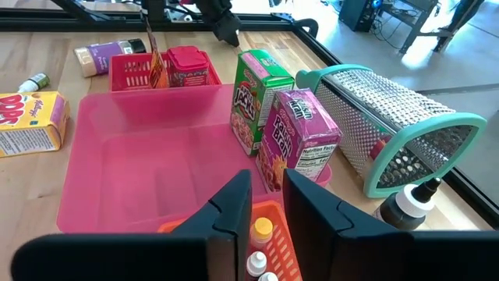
Input: how far left-right is the grater relative to the hand
Use cm.
Output: Right: 15.5 cm
Input: What's the approach distance from the fingertips to the grater (cm)?
Output: 14.8 cm
Input: How far do I shift left or right to line up with the small white-capped bottle near (257, 260) (cm)?
Output: Left: 0.3 cm
Input: What vertical correction in the tool frame aligns the tool tip with the small white-capped bottle near (257, 260) (cm)?
Output: Down: 11.7 cm
Input: From the tips of the fingers, how far forward along the approach axis is the small white-capped bottle near (257, 260) (cm)?
Output: 6.9 cm
